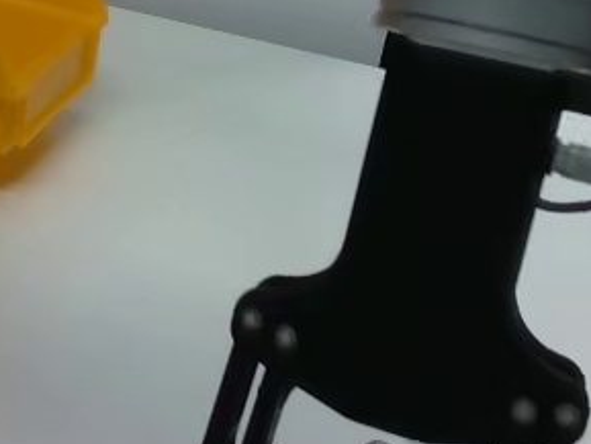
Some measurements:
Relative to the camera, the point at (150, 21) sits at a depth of 85.1 centimeters.
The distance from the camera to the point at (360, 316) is 28.0 centimeters.
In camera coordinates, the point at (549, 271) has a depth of 61.1 centimeters.
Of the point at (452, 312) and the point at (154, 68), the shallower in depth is the point at (452, 312).
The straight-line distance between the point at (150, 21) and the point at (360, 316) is 60.4 centimeters.
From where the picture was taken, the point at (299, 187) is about 64.1 centimeters away.
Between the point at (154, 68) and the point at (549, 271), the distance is 28.1 centimeters.
